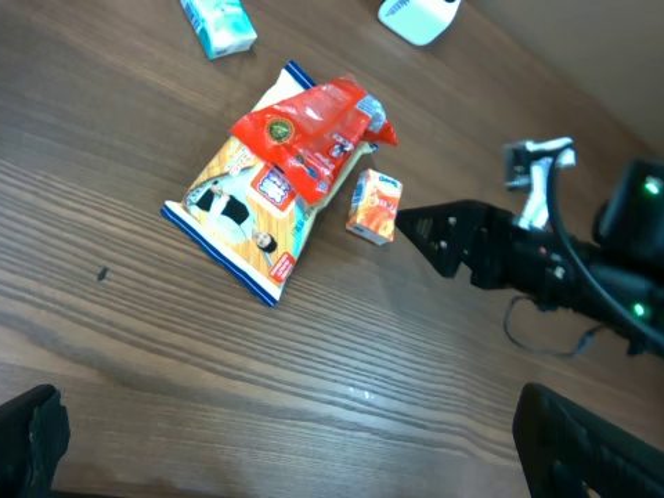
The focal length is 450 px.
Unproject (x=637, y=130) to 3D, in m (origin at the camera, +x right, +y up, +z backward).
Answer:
(0.593, 0.231, -0.927)

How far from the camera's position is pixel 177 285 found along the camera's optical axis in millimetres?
398

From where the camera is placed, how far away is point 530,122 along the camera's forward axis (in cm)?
74.4

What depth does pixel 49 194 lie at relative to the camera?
1.149ft

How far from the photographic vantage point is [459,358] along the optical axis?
1.899 ft

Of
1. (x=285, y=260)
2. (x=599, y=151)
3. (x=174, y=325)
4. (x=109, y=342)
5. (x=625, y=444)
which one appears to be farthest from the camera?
(x=599, y=151)

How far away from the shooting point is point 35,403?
3.13 inches

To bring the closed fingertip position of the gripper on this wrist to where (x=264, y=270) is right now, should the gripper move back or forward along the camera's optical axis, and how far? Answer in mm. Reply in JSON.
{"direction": "forward", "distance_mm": 318}

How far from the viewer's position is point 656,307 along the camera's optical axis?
0.311 meters

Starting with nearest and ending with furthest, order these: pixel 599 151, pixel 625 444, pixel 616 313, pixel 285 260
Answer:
pixel 625 444
pixel 616 313
pixel 285 260
pixel 599 151

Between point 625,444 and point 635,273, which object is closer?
point 625,444

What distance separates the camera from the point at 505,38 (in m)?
0.740

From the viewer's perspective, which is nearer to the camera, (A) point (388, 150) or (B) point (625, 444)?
(B) point (625, 444)

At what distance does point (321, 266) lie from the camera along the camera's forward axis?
48.6cm

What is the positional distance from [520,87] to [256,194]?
1.762ft

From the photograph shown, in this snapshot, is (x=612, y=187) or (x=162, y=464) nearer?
(x=162, y=464)

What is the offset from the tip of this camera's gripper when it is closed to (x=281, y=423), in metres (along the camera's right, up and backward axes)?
(-0.040, -0.137, -0.340)

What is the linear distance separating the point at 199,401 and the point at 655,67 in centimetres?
87.1

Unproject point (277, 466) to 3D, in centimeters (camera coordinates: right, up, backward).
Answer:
(-5.3, -20.9, -42.6)

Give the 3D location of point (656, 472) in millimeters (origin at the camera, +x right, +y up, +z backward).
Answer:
(44, -31, -65)

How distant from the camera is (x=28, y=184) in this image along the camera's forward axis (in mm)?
343

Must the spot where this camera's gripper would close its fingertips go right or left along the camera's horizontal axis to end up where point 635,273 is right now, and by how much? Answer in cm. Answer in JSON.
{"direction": "right", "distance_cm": 21.7}

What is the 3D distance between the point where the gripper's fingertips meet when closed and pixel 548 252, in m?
0.318

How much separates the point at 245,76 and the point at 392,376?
36.7 cm

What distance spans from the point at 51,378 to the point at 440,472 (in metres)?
0.431

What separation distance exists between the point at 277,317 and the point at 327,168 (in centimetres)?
15.5

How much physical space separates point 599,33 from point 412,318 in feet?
1.854
